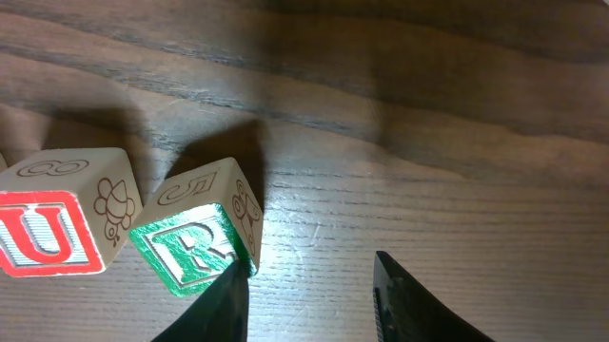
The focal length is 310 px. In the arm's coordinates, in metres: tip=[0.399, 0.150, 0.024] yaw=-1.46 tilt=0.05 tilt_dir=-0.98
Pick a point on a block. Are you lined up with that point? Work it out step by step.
Block: pixel (70, 203)
Where the gripper would land: (298, 223)
Offset right in the picture ≈ -0.062 m
Offset up in the picture ≈ 0.028 m
Picture right, in the arm's axes = (cos(yaw), sin(yaw)) = (cos(-1.46), sin(-1.46)) = (0.111, -0.994)
Picture up, in the arm's axes = (-sin(yaw), cos(yaw)) = (0.994, 0.111)
Move = offset right × picture right + offset up × picture up = -0.062 × (0.111, -0.994) + 0.028 × (0.994, 0.111) = (0.021, 0.065) m
New position = tip + move = (0.399, 0.150) + (0.021, 0.065) = (0.420, 0.215) m
Length of the move = √(0.021² + 0.065²) = 0.068 m
Lined up (within 0.02 m)? 0.068 ≥ 0.02, so no
